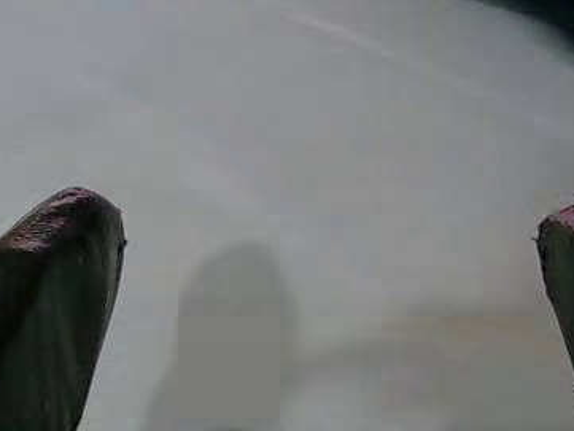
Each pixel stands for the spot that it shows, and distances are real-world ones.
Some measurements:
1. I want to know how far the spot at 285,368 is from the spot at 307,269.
3 cm.
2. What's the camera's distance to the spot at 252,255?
16 cm.
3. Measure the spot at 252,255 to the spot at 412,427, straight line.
6 cm.
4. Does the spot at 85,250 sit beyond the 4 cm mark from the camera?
Yes.
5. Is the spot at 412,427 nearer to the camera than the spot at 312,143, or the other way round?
The spot at 412,427.
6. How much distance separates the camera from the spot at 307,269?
16 cm.
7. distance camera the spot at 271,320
15 cm.
